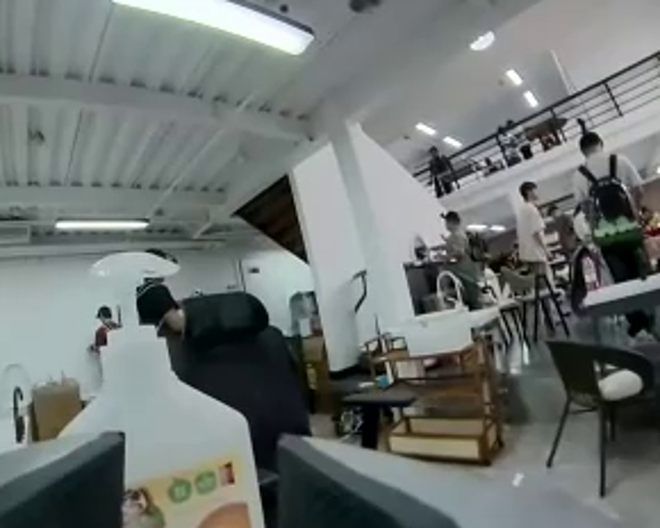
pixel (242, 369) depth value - 1.10 m
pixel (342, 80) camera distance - 3.04 m
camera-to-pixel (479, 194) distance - 6.12 m
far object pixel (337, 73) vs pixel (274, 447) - Pixel (337, 73)
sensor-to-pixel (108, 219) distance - 3.58 m
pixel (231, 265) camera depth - 5.57 m
